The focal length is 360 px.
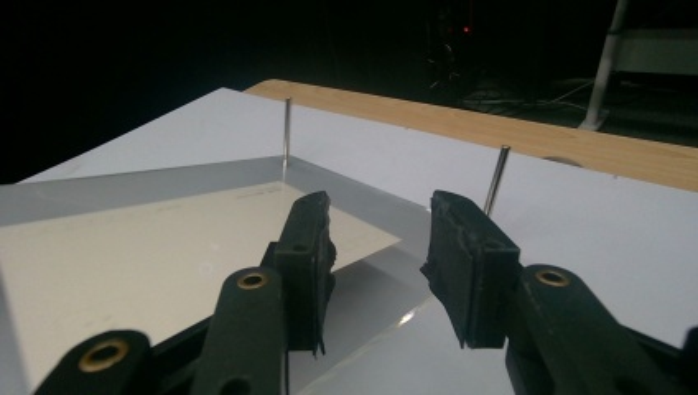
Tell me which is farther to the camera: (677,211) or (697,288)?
(677,211)

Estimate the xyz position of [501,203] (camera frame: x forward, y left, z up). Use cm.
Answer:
(28.7, -12.3, -0.5)

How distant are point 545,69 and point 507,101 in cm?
22.3

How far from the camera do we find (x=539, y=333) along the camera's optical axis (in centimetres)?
5.9

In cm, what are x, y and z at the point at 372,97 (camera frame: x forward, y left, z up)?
(54.2, -3.7, 15.0)

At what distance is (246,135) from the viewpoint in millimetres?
467

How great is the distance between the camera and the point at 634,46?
1293 millimetres

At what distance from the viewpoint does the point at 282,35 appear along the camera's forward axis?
1.136m

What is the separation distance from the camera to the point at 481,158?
0.338 meters

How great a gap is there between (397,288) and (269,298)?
0.577ft

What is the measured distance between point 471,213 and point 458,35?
1898 mm

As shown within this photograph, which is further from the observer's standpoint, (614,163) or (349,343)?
(614,163)

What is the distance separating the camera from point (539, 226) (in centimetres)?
26.0

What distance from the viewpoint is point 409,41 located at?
4.930ft

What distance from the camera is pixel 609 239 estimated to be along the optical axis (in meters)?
0.241

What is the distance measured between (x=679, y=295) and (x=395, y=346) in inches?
6.46

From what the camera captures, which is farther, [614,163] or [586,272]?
[614,163]

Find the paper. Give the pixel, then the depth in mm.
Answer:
[147,255], 228 mm
